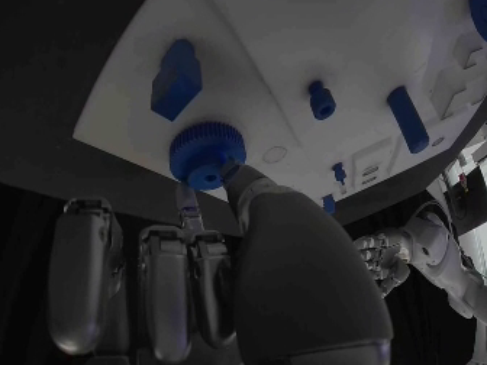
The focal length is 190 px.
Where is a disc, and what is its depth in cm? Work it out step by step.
Pixel: (202, 149)
Opposite edges: (179, 178), (233, 128)
Size in the image = sqrt((233 - 179)^2 + (178 - 128)^2) = 74 px
Physical size: about 5.1 cm
Depth = focal length * physical size / size in the image = 190 * 5.1 / 74 = 13.1 cm
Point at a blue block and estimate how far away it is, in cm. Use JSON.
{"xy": [176, 80], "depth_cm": 6.5}
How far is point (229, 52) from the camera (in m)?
0.084
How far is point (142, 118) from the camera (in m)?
0.107
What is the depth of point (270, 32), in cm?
6.7
